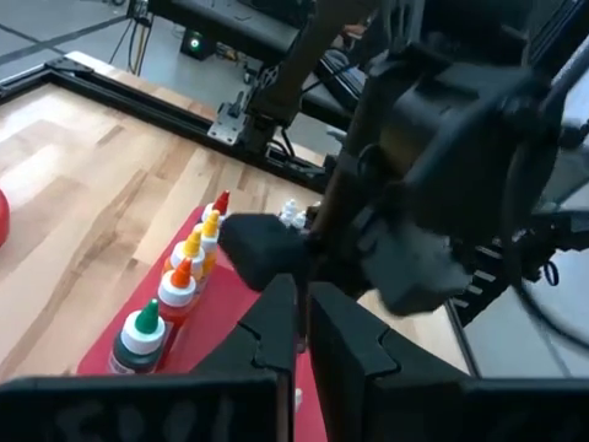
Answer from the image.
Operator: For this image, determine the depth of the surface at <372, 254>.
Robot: The depth is 0.249 meters.
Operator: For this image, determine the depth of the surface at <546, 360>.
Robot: The depth is 2.336 meters.
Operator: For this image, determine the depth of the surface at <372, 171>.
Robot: The depth is 0.242 meters.
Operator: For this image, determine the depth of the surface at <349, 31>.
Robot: The depth is 0.513 meters.
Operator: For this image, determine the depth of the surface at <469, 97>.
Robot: The depth is 0.178 meters.
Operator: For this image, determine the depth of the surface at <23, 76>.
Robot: The depth is 0.593 meters.
